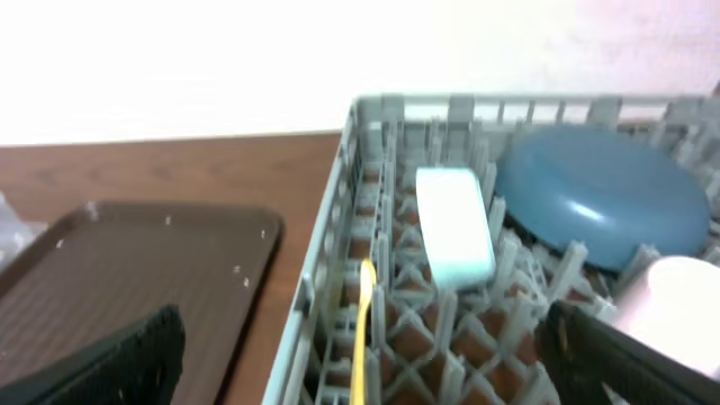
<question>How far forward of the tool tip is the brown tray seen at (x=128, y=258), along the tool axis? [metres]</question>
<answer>Around 0.290 metres forward.</answer>
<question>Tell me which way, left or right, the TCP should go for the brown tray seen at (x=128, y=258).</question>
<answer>Left, I think.</answer>
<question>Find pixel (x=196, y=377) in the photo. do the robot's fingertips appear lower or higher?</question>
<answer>The robot's fingertips are higher in the photo.</answer>
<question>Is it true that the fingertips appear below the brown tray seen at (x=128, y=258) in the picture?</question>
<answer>Yes.</answer>
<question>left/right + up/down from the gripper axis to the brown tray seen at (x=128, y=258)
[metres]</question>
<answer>Go 0.273 metres left and 0.170 metres down.</answer>
